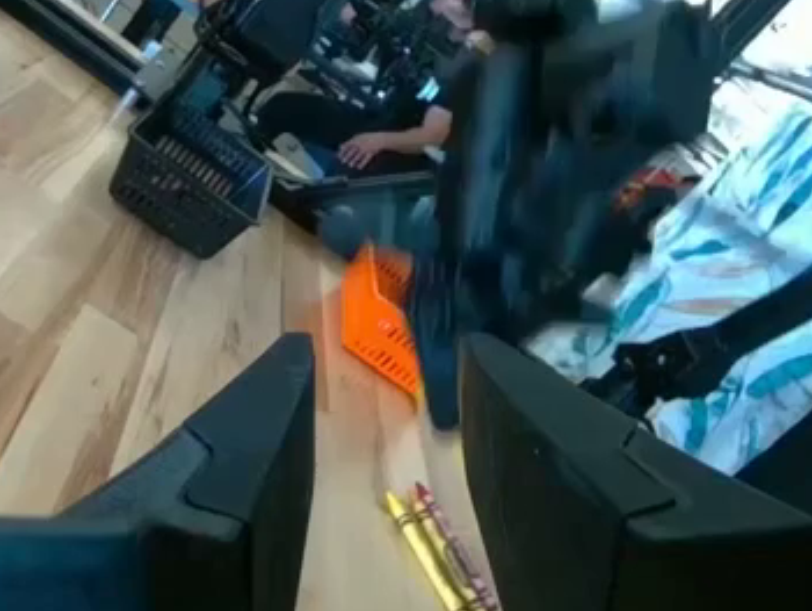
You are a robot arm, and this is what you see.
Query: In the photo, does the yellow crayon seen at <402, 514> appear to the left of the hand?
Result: no
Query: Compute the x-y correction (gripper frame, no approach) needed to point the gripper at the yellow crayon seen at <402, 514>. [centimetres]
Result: right: 3.5, then down: 26.5
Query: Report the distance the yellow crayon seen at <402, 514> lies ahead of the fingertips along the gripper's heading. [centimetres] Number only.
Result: 28.5
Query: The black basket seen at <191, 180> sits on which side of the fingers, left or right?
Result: left
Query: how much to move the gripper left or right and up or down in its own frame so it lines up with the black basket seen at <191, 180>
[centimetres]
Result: left: 10.8, then down: 8.5
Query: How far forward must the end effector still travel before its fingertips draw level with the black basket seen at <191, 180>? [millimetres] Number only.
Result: 413
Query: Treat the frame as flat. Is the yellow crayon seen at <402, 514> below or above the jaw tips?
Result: below
